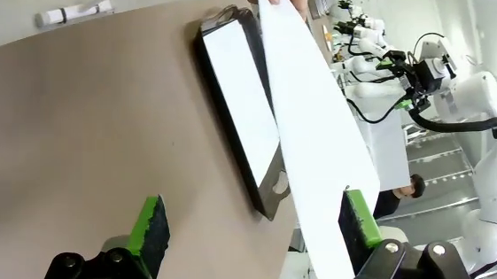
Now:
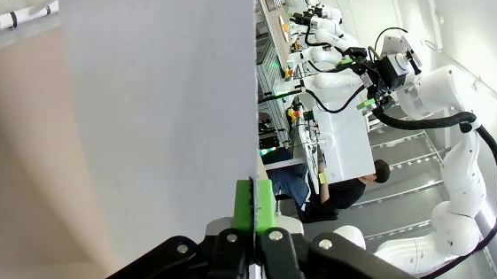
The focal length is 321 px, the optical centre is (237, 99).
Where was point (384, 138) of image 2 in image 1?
[422, 153]
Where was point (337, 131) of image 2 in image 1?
[375, 142]
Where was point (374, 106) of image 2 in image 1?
[411, 107]
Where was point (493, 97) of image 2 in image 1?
out of view
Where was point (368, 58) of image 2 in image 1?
[407, 62]
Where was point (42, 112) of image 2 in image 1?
[108, 84]
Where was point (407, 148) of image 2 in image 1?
[443, 164]
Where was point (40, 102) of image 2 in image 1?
[107, 75]
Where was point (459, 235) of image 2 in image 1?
[487, 241]
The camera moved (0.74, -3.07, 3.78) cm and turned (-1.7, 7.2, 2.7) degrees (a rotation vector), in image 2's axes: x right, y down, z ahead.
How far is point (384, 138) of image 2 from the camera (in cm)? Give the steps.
Match in image 1: (422, 153)
Lens distortion: too large to triangulate
Depth by eye: about 542.8 cm
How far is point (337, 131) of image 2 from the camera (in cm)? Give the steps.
Match in image 1: (375, 142)
Lens distortion: too large to triangulate
Depth by eye: about 238.4 cm
